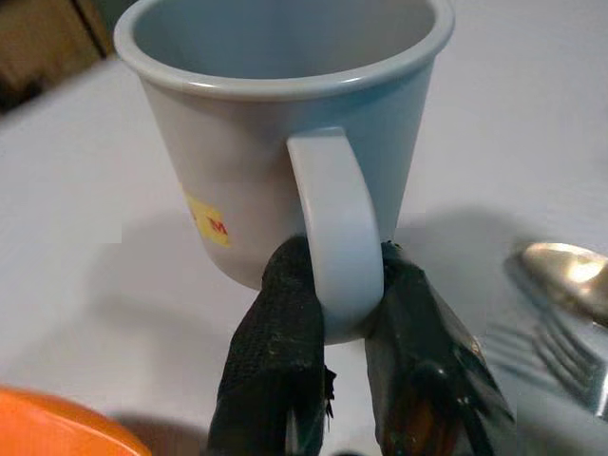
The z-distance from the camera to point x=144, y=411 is 19.3 centimetres.
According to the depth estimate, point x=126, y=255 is 24.9 centimetres from the camera.
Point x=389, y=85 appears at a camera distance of 7.6 centimetres.
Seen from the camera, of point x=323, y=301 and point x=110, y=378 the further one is point x=110, y=378.
